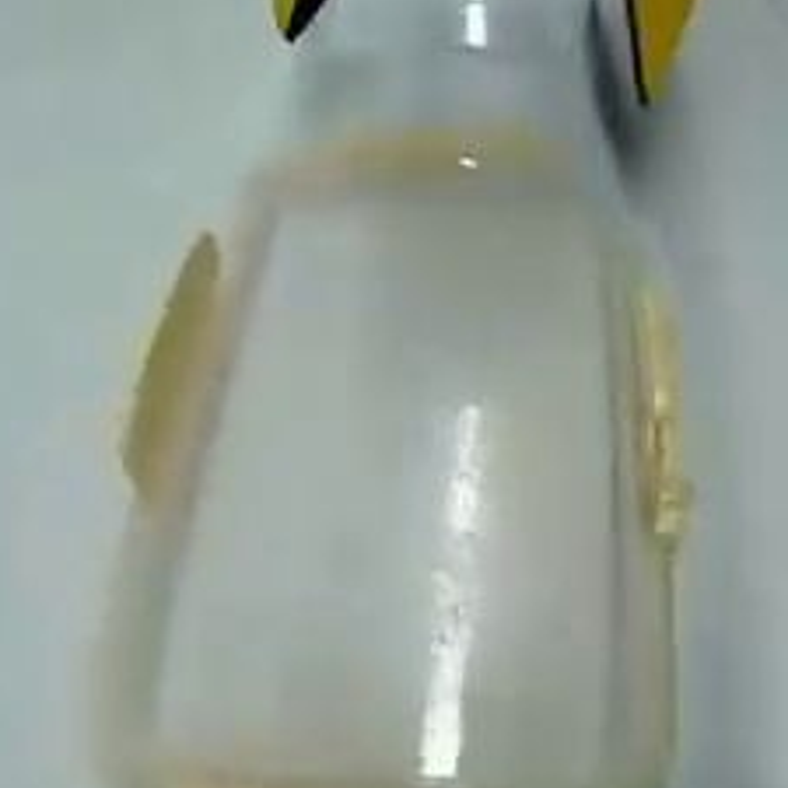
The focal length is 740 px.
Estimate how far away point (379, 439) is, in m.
0.16
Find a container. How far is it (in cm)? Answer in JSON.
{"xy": [383, 688], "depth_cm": 13.5}
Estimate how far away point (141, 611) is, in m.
0.14
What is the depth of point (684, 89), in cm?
23.1
